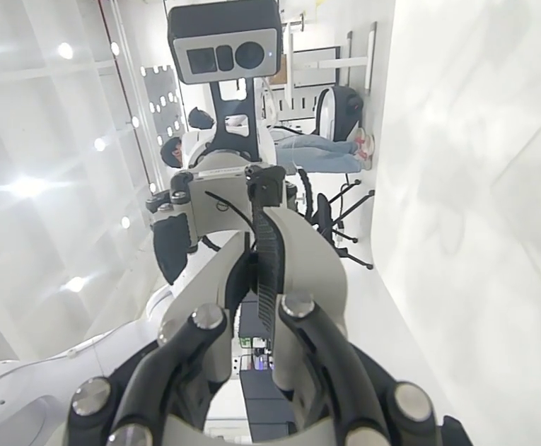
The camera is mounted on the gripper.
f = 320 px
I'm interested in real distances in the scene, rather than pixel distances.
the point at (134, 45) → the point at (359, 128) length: 599.1cm.
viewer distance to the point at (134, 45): 648.5cm.
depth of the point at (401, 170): 37.5cm.
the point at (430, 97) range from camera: 30.6cm.
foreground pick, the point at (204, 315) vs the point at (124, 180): The point at (204, 315).
